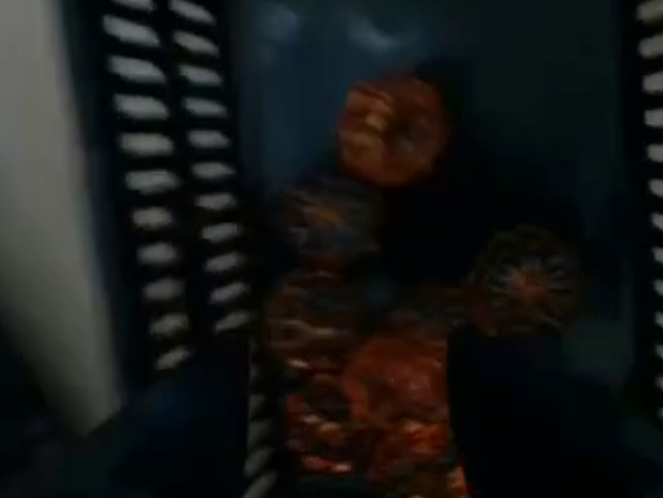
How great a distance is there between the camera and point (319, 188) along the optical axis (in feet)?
0.506

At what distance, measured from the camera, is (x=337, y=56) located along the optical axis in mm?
150

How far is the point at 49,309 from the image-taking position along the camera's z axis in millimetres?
176

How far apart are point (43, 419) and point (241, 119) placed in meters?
0.095

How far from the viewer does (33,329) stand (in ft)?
0.583

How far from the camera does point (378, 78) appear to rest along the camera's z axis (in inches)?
5.89

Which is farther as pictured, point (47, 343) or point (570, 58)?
point (47, 343)

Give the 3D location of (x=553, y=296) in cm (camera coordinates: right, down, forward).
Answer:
(4.8, 1.0, 14.8)

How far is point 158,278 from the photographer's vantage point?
0.405 feet

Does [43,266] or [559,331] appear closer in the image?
[559,331]

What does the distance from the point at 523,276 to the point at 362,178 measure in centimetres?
4.1

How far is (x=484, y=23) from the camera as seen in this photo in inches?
5.70

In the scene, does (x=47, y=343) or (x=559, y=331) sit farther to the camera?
(x=47, y=343)

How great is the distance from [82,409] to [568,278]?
0.423 feet

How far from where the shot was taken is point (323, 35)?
0.492 feet

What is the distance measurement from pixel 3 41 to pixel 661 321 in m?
0.170

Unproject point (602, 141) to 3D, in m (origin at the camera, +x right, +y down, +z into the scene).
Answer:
(0.058, -0.023, 0.146)

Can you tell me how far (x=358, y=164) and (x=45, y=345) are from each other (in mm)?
100

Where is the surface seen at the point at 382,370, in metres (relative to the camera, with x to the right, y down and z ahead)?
(0.011, 0.028, 0.155)

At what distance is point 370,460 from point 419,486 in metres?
0.013

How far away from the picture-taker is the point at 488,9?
144 mm
